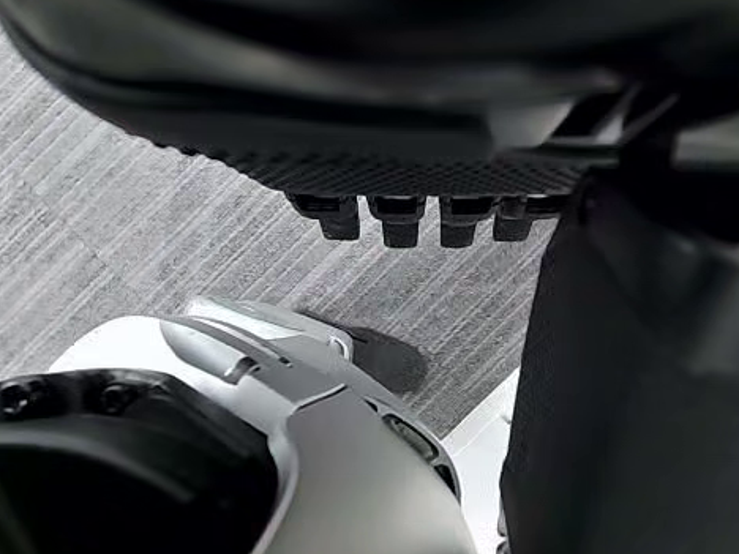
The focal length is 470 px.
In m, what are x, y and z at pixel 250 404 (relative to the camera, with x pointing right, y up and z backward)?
(-0.025, -0.027, -0.100)

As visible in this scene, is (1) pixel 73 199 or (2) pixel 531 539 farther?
(1) pixel 73 199

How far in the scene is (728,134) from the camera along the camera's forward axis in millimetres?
41

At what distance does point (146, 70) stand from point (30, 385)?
0.210ft

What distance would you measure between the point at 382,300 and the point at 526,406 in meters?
0.565

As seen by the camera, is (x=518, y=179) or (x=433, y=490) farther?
(x=433, y=490)

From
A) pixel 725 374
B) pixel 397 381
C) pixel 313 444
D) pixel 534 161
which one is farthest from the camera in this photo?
pixel 397 381

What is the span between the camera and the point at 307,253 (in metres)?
0.637

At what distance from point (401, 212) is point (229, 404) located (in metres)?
0.059

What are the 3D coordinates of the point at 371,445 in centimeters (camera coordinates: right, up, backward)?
(0.0, -3.4, -9.2)

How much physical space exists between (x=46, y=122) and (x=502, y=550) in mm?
784

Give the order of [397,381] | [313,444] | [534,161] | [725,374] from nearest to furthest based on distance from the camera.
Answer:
[725,374]
[534,161]
[313,444]
[397,381]

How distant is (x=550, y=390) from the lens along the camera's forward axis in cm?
5.7

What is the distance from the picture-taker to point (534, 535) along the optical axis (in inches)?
2.35

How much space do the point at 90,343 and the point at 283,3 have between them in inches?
6.56

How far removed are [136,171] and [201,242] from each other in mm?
119

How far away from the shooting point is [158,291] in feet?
2.133

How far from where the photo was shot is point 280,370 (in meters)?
0.127

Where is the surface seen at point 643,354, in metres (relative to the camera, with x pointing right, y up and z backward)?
(0.027, -0.008, -0.043)

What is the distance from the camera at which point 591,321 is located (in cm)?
4.9

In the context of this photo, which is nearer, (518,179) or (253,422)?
(518,179)

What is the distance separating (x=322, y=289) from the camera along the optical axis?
635 millimetres

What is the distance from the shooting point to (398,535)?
7.1 cm
